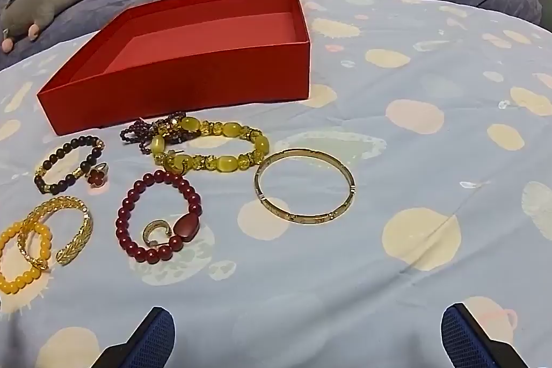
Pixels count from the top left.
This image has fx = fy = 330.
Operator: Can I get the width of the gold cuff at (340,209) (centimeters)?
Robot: roughly 6.2 centimeters
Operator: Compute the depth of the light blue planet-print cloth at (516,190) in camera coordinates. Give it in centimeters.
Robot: roughly 19.2 centimeters
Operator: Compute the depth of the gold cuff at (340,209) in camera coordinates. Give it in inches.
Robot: roughly 7.3 inches
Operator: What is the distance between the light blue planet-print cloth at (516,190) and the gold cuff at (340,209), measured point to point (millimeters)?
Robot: roughly 123 millimeters
